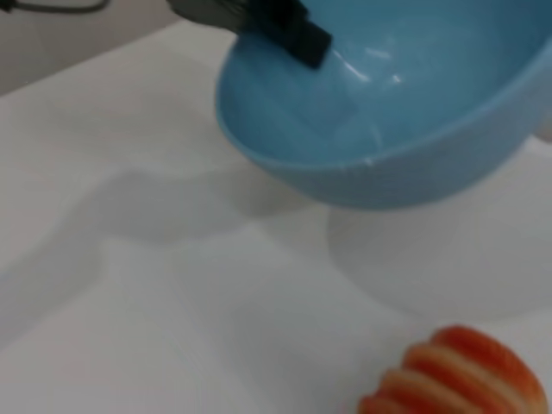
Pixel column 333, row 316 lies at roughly 0.268 m from the camera.
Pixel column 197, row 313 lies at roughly 0.281 m from the camera.
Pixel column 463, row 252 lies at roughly 0.287 m from the camera.
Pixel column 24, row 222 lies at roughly 0.360 m from the camera.
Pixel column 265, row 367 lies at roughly 0.252 m from the camera.
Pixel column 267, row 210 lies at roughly 0.335 m from the camera.
